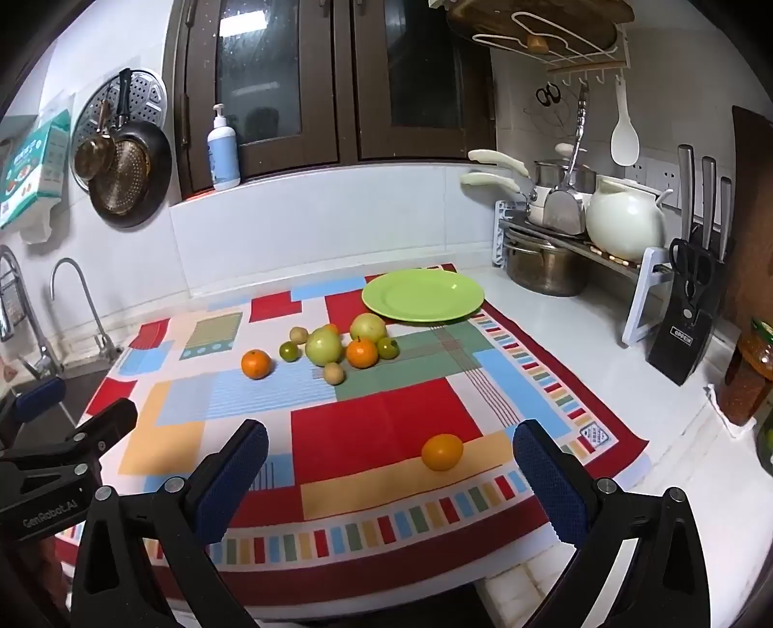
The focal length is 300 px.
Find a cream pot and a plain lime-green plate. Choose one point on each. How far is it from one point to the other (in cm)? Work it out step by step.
Cream pot: at (623, 217), depth ≈ 32.3 cm
Plain lime-green plate: at (414, 295), depth ≈ 55.7 cm
Difference in the image plane ≈ 32.4 cm
Depth difference = 55.7 − 32.3 = 23.4 cm
Straight-line distance = √(difference in the image plane² + depth difference²) = √(32.4² + 23.4²) = 40.0 cm
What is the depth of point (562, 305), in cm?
51.7
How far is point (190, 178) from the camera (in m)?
0.476
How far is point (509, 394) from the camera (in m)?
0.325
